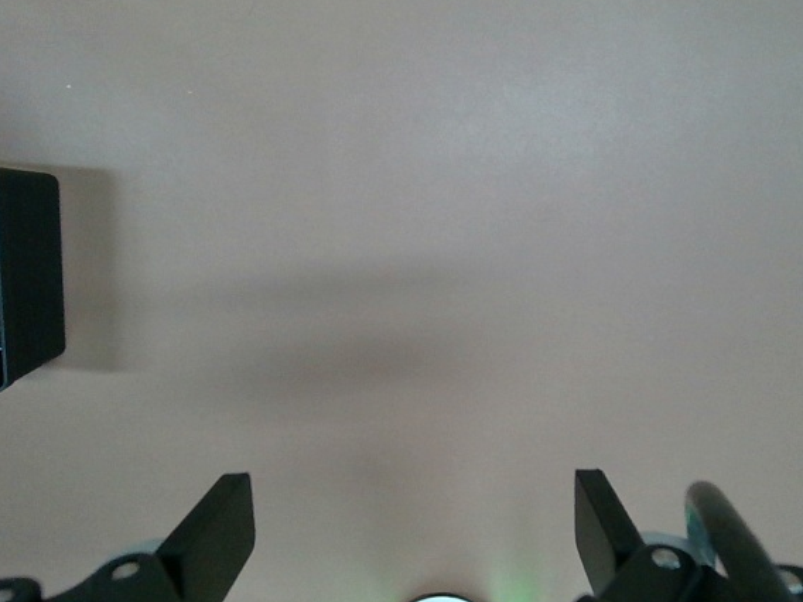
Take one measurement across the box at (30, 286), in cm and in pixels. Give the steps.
True size ≈ 22.1 cm
Edges: (30, 171), (30, 372)
Apparent size = 372 − 171 = 201 px
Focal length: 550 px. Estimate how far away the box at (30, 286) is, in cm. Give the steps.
Depth = focal length × true size ÷ apparent size = 550 × 22.1 ÷ 201 = 60.5 cm
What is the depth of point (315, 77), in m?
0.610
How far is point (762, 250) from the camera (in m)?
0.632
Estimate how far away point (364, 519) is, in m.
0.710
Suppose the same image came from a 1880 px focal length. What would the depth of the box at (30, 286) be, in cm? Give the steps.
Depth = focal length × true size ÷ apparent size = 1880 × 22.1 ÷ 201 = 206.7 cm
